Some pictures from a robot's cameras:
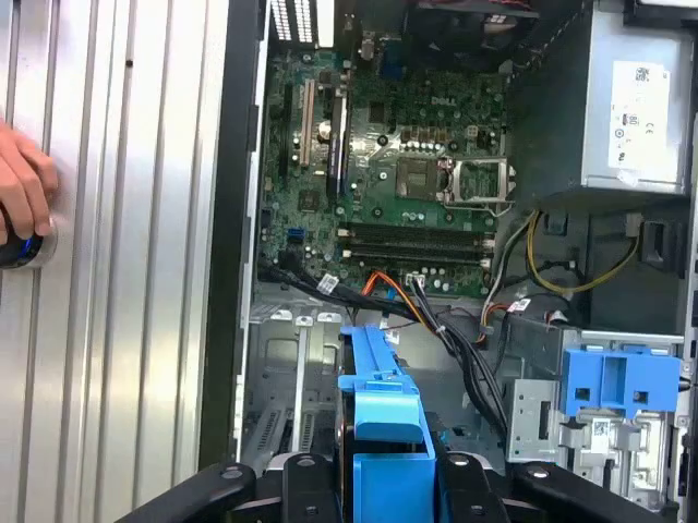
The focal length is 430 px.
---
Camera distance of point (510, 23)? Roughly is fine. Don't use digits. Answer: Thirty-two centimetres
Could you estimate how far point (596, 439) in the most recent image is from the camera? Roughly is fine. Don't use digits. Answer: Thirty-one centimetres
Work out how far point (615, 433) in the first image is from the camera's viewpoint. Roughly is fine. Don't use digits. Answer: Thirty-one centimetres
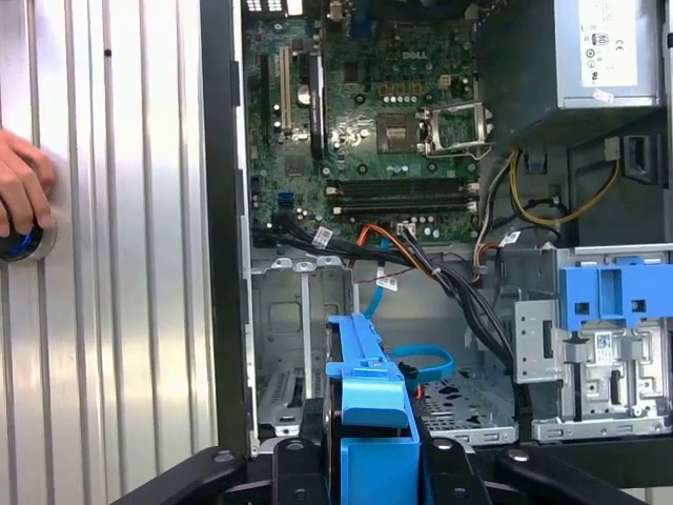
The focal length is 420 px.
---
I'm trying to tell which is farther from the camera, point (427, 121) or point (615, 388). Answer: Point (427, 121)
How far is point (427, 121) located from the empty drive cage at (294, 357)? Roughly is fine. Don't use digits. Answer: Twenty-nine centimetres
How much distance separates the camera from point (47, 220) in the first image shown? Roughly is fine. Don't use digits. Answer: Forty-three centimetres
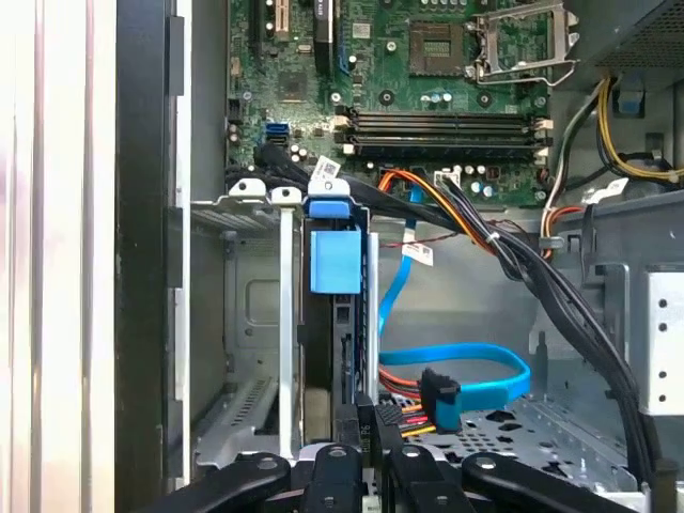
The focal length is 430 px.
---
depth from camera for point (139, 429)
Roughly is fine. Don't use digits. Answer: Sixteen centimetres
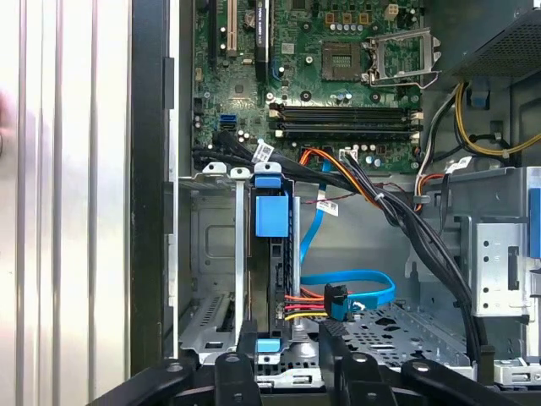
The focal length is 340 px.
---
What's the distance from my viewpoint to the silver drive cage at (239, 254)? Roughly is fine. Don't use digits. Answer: Twenty-two centimetres
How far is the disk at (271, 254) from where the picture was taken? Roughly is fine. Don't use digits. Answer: Twenty-two centimetres
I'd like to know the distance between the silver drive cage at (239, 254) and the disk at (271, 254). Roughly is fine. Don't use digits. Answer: Two centimetres
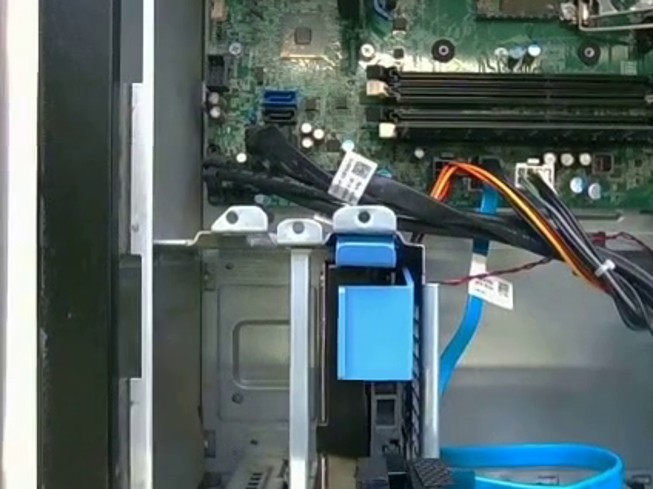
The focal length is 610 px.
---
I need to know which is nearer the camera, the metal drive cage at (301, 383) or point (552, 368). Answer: The metal drive cage at (301, 383)
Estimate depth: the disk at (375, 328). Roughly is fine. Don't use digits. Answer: Seventeen centimetres
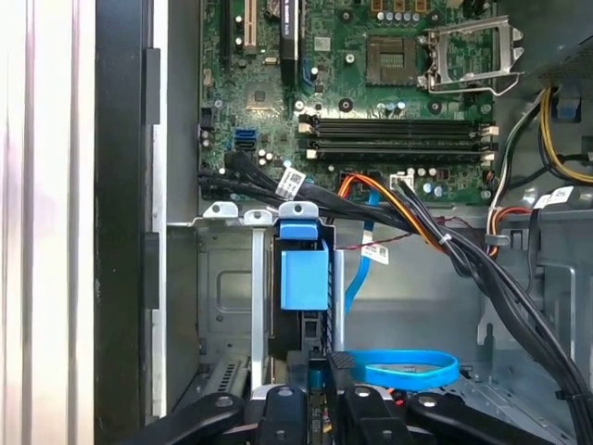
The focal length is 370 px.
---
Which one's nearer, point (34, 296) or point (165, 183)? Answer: Point (165, 183)
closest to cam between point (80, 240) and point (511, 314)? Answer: Point (511, 314)
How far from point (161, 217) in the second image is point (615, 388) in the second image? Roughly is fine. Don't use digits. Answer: Forty-five centimetres
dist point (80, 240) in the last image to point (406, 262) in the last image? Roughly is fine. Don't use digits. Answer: Twenty-nine centimetres
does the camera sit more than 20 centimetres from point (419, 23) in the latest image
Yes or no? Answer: Yes
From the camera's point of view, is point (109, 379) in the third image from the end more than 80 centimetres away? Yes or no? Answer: No
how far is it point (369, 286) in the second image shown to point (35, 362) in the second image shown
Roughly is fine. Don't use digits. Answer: Thirty-seven centimetres
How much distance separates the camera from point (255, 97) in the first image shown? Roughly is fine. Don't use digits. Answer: Twenty-nine centimetres
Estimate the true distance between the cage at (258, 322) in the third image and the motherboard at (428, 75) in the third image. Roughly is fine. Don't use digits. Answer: Twenty-three centimetres
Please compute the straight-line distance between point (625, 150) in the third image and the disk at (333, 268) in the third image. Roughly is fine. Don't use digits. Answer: Twenty-nine centimetres
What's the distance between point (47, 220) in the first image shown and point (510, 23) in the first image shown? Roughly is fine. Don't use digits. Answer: Forty-six centimetres
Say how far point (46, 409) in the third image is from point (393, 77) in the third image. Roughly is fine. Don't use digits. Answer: Thirty-eight centimetres
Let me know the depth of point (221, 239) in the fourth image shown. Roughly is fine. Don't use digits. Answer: Thirty-seven centimetres
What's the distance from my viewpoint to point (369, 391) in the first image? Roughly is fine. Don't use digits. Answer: Thirteen centimetres
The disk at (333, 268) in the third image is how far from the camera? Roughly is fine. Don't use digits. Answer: Eighteen centimetres
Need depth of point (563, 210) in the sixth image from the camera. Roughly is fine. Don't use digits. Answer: Twenty-three centimetres
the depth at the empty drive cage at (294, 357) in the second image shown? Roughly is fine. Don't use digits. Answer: Forty-six centimetres
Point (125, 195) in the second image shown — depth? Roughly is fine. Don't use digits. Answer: Forty-five centimetres
